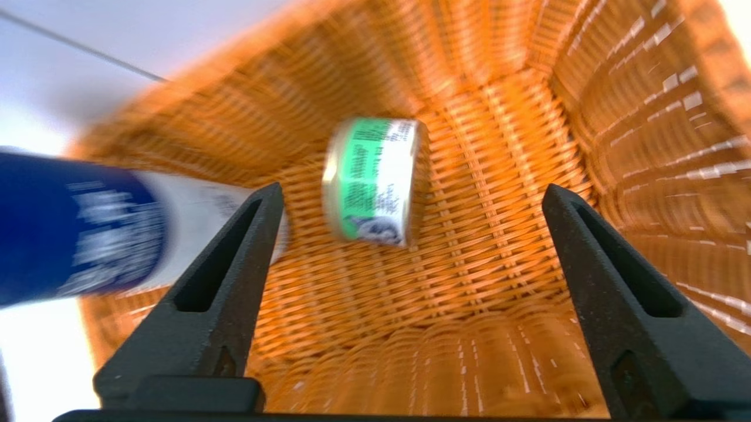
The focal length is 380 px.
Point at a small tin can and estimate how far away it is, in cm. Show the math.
Location: (376, 170)
Endpoints: (368, 241), (382, 118)
Size in the image = √((382 − 368)² + (241 − 118)²) = 124 px
Physical size ≈ 6.1 cm
Distance = focal length × physical size ÷ size in the image = 380 × 6.1 ÷ 124 = 18.7 cm
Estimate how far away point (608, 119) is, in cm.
17.4
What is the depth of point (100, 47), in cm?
16.3
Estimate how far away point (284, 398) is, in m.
0.21
